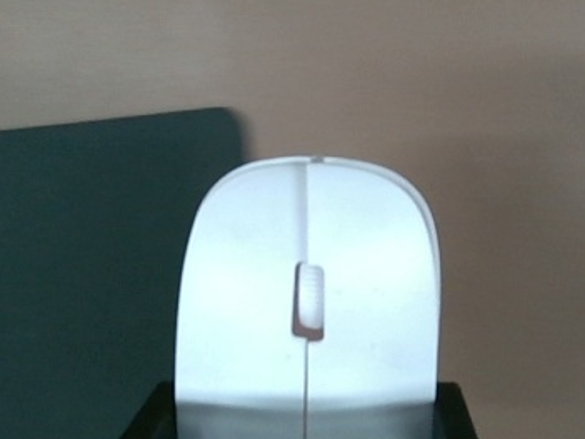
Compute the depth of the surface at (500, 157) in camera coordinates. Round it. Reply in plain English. 26 centimetres.
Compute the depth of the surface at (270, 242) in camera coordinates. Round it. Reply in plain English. 14 centimetres.
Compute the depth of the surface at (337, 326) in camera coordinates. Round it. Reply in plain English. 14 centimetres.
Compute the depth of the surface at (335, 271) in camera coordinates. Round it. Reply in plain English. 14 centimetres.
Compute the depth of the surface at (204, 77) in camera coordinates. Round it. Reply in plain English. 27 centimetres.
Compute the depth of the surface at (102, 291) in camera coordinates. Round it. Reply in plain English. 29 centimetres.
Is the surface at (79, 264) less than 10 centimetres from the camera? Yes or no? no
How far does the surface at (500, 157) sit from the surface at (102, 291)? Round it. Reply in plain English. roughly 18 centimetres
